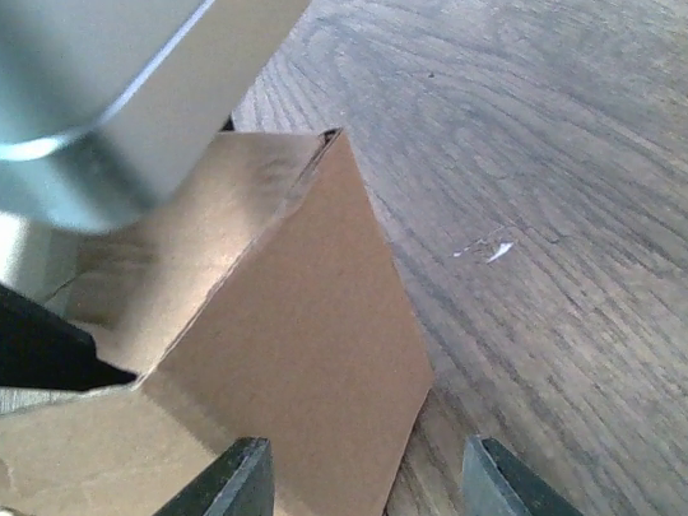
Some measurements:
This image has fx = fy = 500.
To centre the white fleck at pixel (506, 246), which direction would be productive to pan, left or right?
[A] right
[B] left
[A] right
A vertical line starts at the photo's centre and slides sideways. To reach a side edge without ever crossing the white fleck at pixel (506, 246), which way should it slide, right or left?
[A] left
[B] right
[A] left
